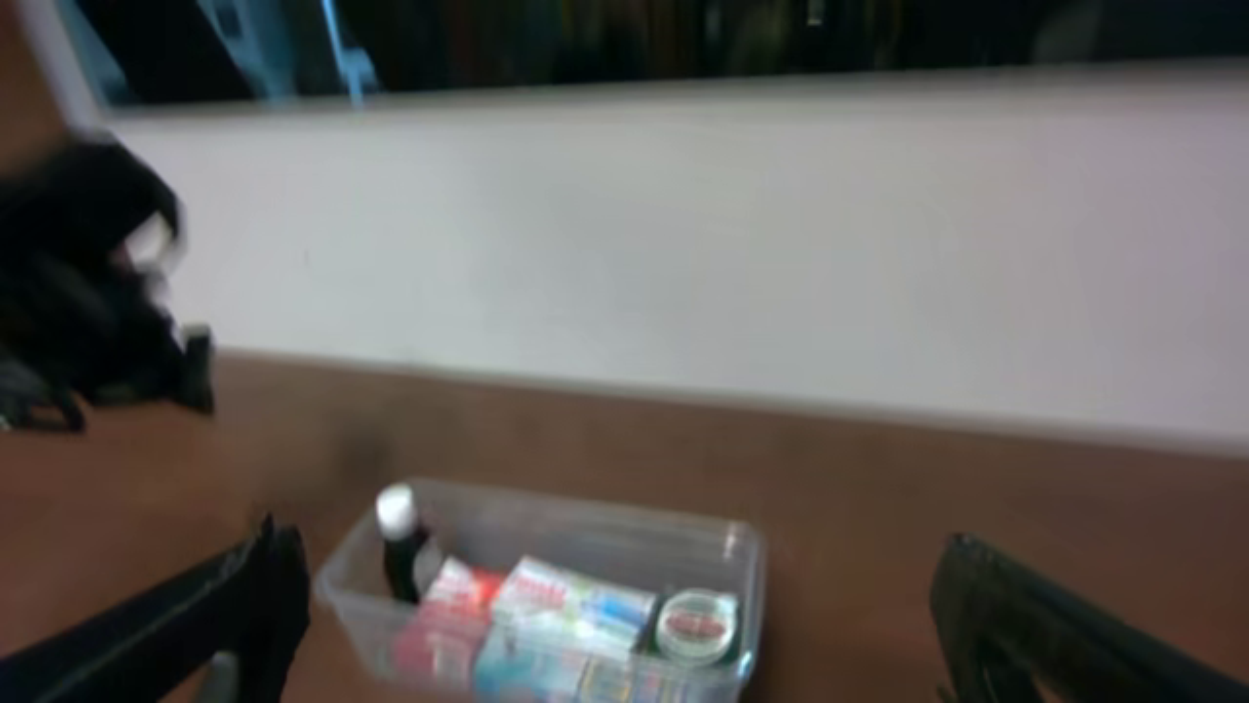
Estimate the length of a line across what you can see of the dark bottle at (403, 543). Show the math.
True span ≈ 4.0 cm
Edges: (384, 546), (435, 539)
Span in the image = √((435 - 384)² + (546 - 539)²) = 51 px
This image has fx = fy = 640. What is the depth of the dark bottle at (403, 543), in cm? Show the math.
Distance from the camera = focal length · true span / span in the image = 640 · 4.0 / 51 = 50.2 cm
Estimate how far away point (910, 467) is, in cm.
68.3
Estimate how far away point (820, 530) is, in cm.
60.8
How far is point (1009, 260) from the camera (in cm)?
66.8
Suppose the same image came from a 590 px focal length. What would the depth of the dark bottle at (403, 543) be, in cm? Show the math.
Distance from the camera = focal length · true span / span in the image = 590 · 4.0 / 51 = 46.3 cm
